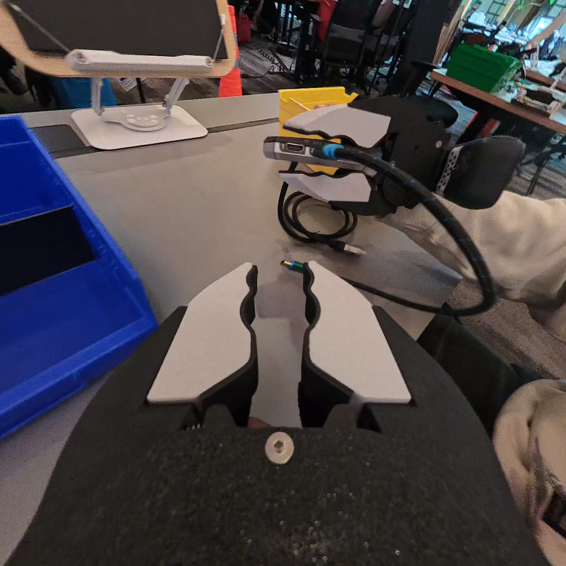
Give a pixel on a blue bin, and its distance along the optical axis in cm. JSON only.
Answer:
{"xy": [61, 275], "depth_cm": 27.0}

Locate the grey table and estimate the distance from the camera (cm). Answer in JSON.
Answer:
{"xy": [183, 220], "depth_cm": 36.0}

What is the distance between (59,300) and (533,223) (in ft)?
1.739

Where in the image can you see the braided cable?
[453, 226]

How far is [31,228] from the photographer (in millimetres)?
222

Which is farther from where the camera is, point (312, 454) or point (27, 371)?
point (27, 371)

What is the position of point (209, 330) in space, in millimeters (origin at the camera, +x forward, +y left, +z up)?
(83, 25, -16)

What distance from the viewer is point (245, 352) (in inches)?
2.94

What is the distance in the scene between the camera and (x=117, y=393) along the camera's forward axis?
6.3 cm

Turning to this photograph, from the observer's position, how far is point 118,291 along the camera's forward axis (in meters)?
0.271

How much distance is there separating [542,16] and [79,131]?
21.914ft

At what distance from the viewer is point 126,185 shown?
1.258 feet

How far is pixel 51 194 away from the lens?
0.315m

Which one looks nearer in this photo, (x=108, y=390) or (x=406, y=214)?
(x=108, y=390)

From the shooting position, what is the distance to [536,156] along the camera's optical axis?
8.901ft

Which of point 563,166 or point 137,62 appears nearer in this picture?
point 137,62

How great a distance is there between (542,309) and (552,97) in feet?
4.878

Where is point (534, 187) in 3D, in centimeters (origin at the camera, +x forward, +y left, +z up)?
(233.8, -247.4, 94.5)

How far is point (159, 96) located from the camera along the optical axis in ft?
7.049

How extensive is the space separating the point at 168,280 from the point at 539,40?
3077 mm
